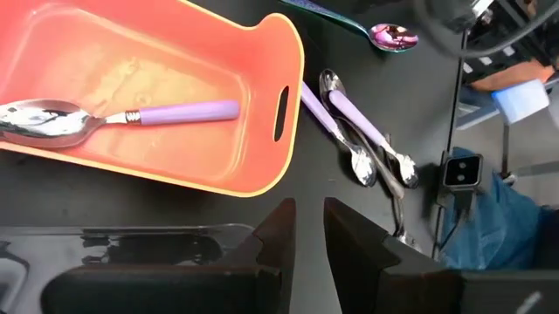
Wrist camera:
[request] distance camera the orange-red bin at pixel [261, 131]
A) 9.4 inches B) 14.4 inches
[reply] A) 9.4 inches
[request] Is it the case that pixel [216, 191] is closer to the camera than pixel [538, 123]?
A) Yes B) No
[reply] A) Yes
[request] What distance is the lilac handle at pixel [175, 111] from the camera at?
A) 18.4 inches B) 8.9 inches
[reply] B) 8.9 inches
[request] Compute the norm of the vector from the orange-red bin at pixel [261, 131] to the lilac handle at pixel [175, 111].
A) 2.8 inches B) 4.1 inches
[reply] A) 2.8 inches
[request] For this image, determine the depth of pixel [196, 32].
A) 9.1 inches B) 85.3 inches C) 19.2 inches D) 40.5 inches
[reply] A) 9.1 inches
